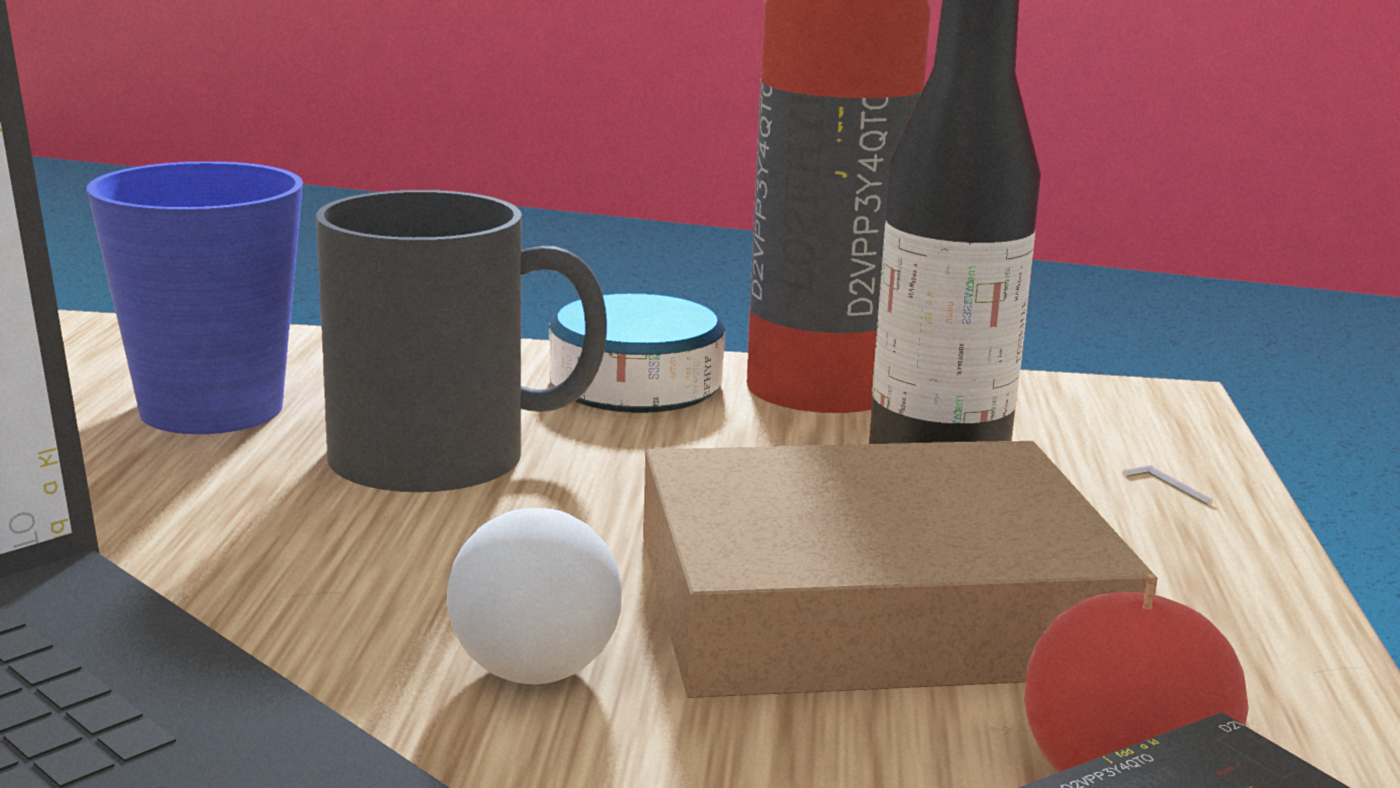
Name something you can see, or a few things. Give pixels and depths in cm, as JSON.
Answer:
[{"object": "hex key", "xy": [1169, 481], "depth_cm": 72.1}, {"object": "box", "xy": [869, 563], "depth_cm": 55.0}]

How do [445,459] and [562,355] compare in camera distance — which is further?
[562,355]

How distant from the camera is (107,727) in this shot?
0.487 meters

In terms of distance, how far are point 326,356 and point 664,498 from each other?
0.179 m

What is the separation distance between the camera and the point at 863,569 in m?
0.545

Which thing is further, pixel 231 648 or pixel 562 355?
pixel 562 355

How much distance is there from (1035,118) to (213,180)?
126.35 inches

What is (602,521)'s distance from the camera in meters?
0.665

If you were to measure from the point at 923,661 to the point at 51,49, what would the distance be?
4358 mm

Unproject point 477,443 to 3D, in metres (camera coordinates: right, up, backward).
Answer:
(-0.092, -0.021, -0.689)

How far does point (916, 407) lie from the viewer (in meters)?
0.673

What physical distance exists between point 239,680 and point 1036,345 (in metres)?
2.878

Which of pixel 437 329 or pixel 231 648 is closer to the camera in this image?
pixel 231 648

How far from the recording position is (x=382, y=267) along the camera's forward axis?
65.3 centimetres

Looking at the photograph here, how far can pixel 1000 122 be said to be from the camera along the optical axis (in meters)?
0.639

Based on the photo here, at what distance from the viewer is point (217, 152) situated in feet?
14.314

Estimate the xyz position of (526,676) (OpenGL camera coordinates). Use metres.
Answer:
(-0.055, -0.089, -0.526)

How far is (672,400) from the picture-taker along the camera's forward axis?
2.558 feet
